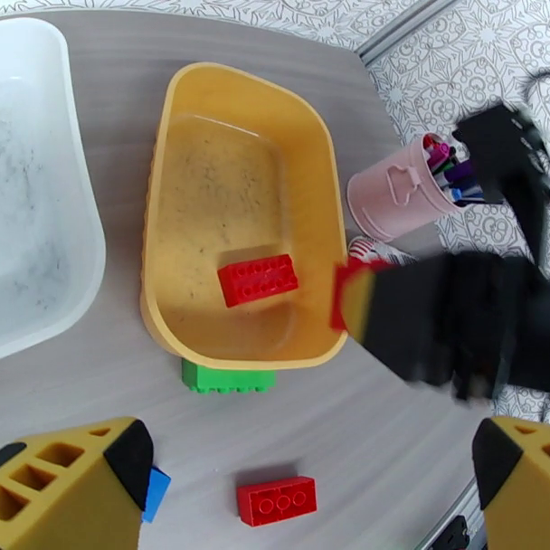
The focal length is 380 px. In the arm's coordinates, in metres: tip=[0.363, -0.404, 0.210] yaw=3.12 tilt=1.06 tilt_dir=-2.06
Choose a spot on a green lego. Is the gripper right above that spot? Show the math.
Green lego: pixel (202, 379)
Where the gripper would land: (127, 425)
Error right in the picture ≈ 0.042 m
Error up in the picture ≈ 0.038 m
Picture right, in the arm's axes = (cos(yaw), sin(yaw)) = (cos(3.12), sin(3.12)) = (-1.000, 0.022)
Picture up, in the arm's axes = (-sin(yaw), cos(yaw)) = (-0.022, -1.000)
Move = error right × picture right + error up × picture up = 0.042 × (-1.000, 0.022) + 0.038 × (-0.022, -1.000) = (-0.043, -0.037) m
Target = tip + move = (0.363, -0.404) + (-0.043, -0.037) = (0.320, -0.441) m
Distance to move = √((-0.043)² + (-0.037)²) = 0.057 m
Lined up (within 0.02 m)? 0.057 ≥ 0.02, so no
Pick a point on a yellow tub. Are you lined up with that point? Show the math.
Yellow tub: pixel (244, 182)
Where the gripper would land: (127, 425)
Error right in the picture ≈ 0.078 m
Error up in the picture ≈ 0.226 m
Picture right, in the arm's axes = (cos(yaw), sin(yaw)) = (cos(3.12), sin(3.12)) = (-1.000, 0.022)
Picture up, in the arm's axes = (-sin(yaw), cos(yaw)) = (-0.022, -1.000)
Move = error right × picture right + error up × picture up = 0.078 × (-1.000, 0.022) + 0.226 × (-0.022, -1.000) = (-0.083, -0.224) m
Target = tip + move = (0.363, -0.404) + (-0.083, -0.224) = (0.280, -0.628) m
Distance to move = √((-0.083)² + (-0.224)²) = 0.239 m
Lined up (within 0.02 m)? 0.239 ≥ 0.02, so no
